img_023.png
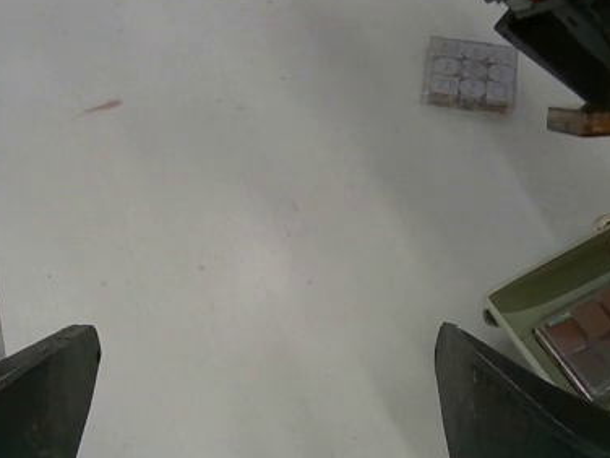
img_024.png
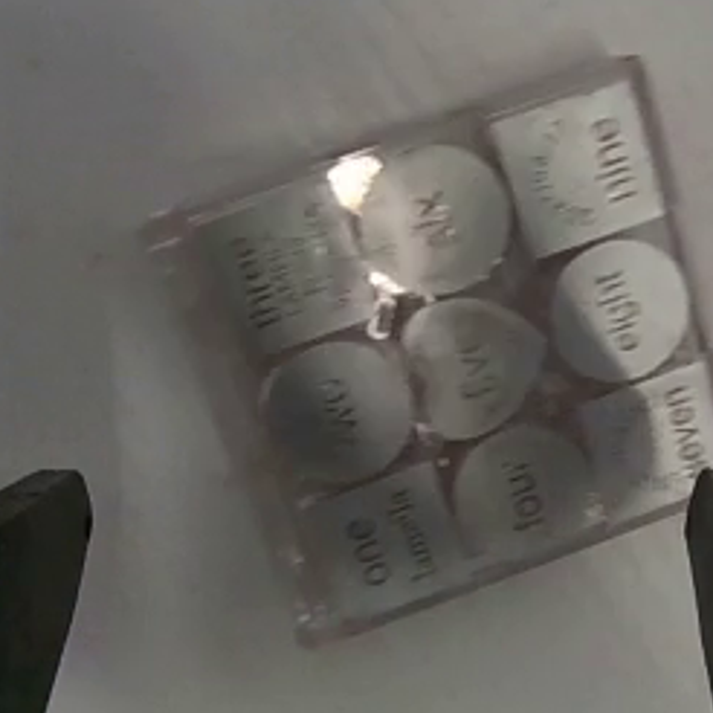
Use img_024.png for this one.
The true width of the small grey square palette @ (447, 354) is 7.0 centimeters.
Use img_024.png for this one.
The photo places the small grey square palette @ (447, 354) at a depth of 15.8 centimeters.
